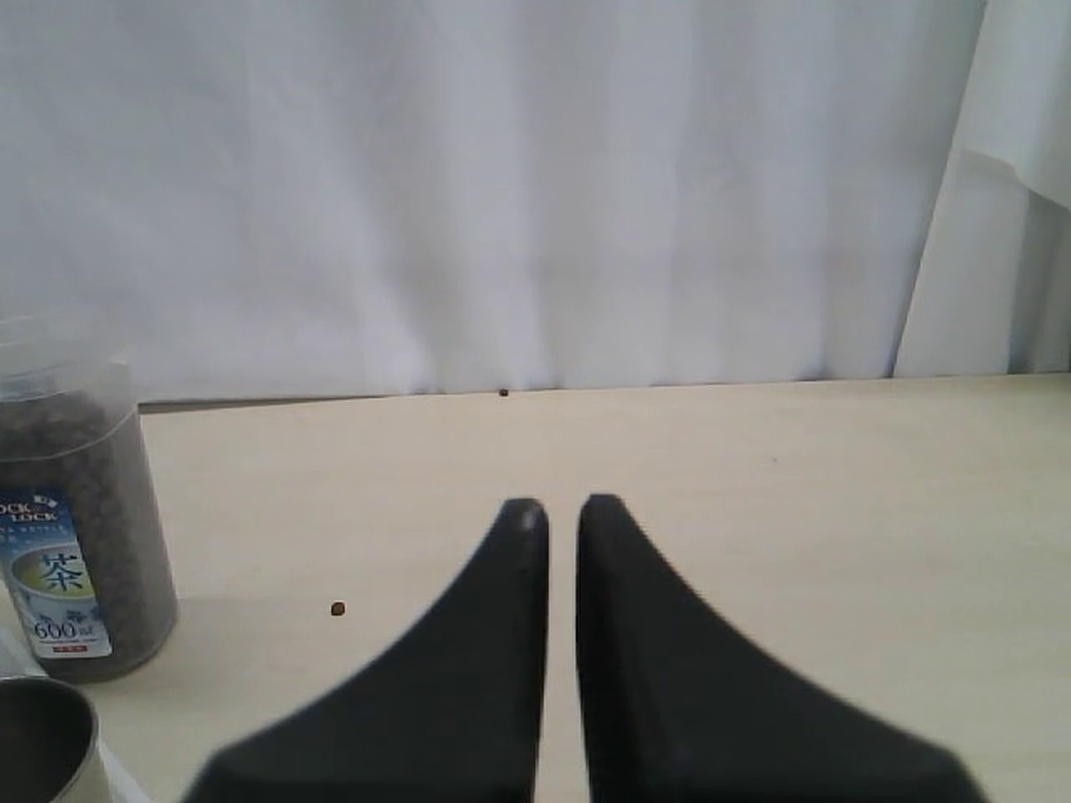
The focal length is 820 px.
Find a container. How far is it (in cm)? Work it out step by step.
Pixel: (74, 521)
Endpoints: (33, 319), (107, 680)
Size in pixels = sqrt((107 - 33)^2 + (680 - 319)^2) = 369 px
Actual size ≈ 18.1 cm
Depth = focal length * actual size / size in pixels = 820 * 18.1 / 369 = 40.2 cm
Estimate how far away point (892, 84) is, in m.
0.620
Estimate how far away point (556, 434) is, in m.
0.645
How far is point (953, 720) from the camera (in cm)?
38.5
